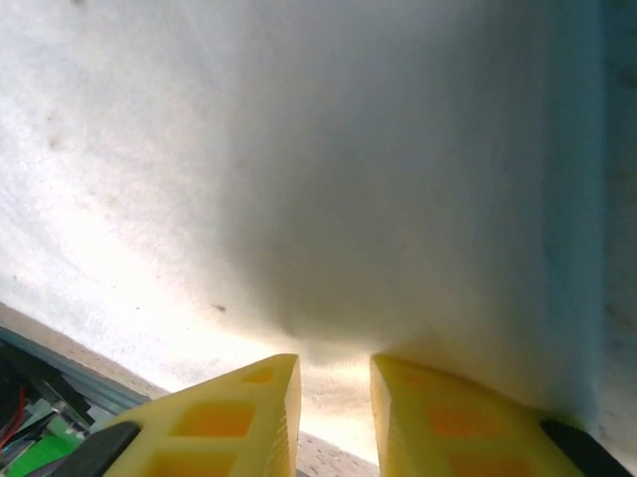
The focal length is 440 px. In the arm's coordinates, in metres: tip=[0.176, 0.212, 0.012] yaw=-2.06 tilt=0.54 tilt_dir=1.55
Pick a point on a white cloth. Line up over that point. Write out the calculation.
White cloth: pixel (252, 147)
Where the gripper would land: (352, 348)
Offset right in the picture ~ -0.021 m
Offset up in the picture ~ 0.046 m
Picture right, in the arm's axes = (cos(yaw), sin(yaw)) = (cos(-2.06), sin(-2.06)) = (-0.470, -0.883)
Picture up, in the arm's axes = (-sin(yaw), cos(yaw)) = (0.883, -0.470)
Move = offset right * picture right + offset up * picture up = -0.021 * (-0.470, -0.883) + 0.046 * (0.883, -0.470) = (0.050, -0.003) m
Target = tip + move = (0.176, 0.212) + (0.050, -0.003) = (0.226, 0.209) m
Length of the move = sqrt(0.050**2 + (-0.003)**2) = 0.050 m
Lined up to begin with (within 0.02 m)? 0.050 >= 0.02, so no
